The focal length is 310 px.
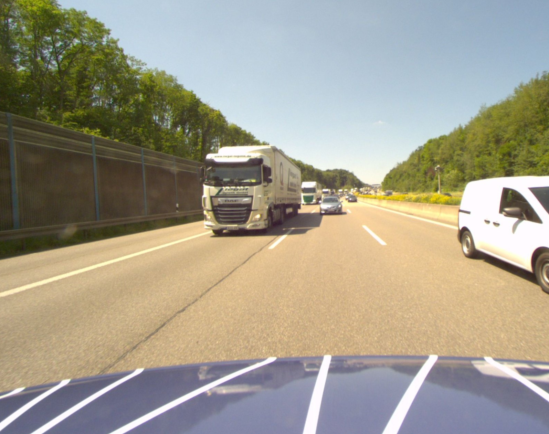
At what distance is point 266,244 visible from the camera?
11.4 meters

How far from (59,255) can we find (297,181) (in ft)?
54.5

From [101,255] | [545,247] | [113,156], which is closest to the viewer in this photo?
[545,247]

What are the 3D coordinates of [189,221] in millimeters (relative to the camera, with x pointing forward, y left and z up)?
(23804, 5678, -222)

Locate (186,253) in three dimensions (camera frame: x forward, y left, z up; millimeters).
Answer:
(10351, 2553, -1104)

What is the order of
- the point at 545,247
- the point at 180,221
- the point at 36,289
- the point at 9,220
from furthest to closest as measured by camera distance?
the point at 180,221 > the point at 9,220 > the point at 36,289 > the point at 545,247

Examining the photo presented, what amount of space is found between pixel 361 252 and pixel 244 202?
5.70 meters

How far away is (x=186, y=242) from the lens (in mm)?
13033

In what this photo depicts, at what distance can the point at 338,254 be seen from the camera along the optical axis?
28.1ft

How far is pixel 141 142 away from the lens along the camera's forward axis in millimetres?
65859

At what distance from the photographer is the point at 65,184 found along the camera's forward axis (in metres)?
15.6

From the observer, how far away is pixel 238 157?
12929 mm

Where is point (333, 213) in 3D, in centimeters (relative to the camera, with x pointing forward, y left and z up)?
(2591, -515, 27)

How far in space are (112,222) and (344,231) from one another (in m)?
10.8

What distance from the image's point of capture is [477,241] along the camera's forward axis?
19.6ft

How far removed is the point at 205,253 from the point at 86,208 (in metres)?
9.25

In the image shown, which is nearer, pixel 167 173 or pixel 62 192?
pixel 62 192

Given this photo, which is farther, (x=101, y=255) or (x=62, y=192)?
(x=62, y=192)

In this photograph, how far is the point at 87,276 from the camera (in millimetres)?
8162

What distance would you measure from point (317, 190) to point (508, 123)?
46.9 m

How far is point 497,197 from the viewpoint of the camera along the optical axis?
571 centimetres

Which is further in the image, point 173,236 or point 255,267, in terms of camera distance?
point 173,236

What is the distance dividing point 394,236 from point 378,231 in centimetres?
191
